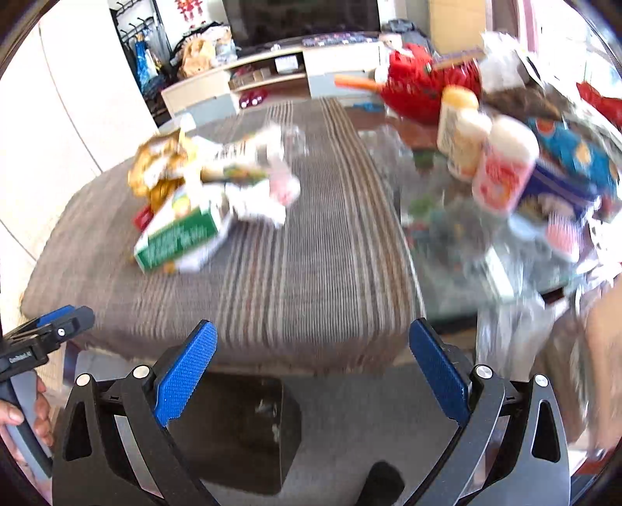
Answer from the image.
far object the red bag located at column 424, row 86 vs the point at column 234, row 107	The point at column 234, row 107
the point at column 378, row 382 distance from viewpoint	46.1 centimetres
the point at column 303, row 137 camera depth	35.6 centimetres
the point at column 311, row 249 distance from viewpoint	22.2 centimetres
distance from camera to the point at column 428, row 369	8.1 centimetres
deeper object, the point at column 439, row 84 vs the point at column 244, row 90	The point at column 244, row 90
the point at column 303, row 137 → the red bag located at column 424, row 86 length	21.5 centimetres
